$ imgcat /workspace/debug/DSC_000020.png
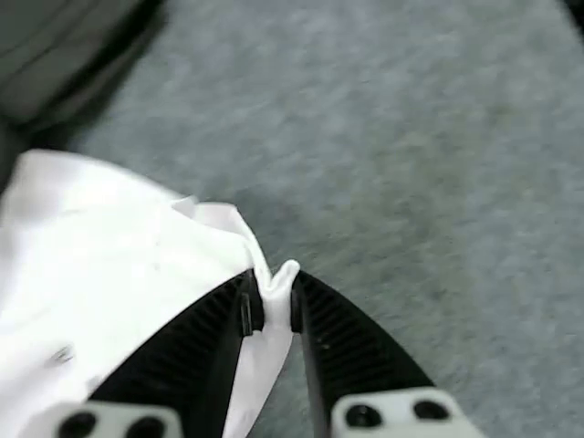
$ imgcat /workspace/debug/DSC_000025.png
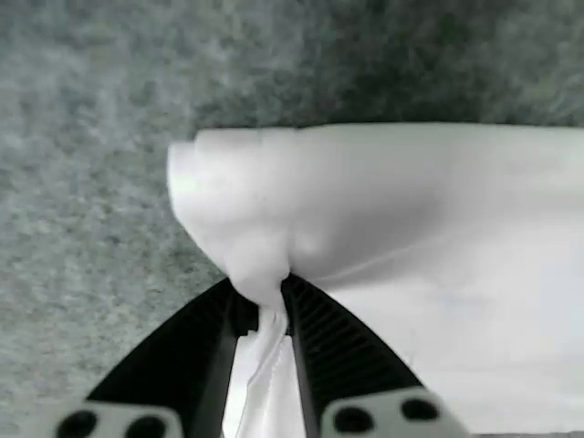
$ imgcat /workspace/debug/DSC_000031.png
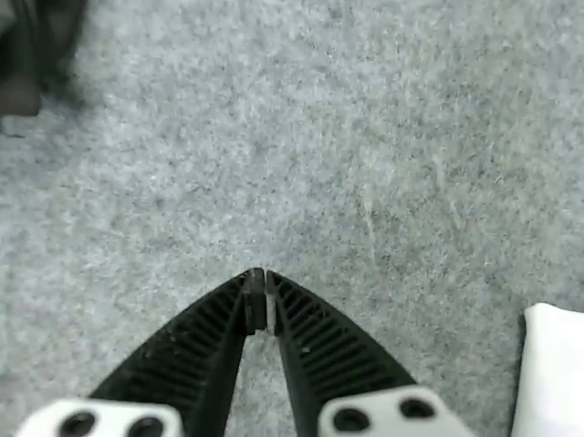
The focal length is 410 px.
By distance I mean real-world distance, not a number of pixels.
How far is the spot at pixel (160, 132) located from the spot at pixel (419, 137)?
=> I'd say 0.096 meters.
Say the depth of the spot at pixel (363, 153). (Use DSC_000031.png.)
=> Maybe 0.156 meters.
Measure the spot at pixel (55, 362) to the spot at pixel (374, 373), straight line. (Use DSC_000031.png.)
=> 0.119 meters or so.
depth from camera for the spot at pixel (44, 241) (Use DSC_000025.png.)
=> I'd say 0.104 meters.
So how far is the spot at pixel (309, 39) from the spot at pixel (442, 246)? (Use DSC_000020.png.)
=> It comes to 0.124 meters.
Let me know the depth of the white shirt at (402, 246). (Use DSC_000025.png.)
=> Its depth is about 0.109 meters.
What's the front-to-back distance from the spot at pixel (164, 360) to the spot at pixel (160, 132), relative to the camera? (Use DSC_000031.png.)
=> My estimate is 0.063 meters.
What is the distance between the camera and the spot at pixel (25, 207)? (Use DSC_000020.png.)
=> Roughly 0.163 meters from the viewpoint.
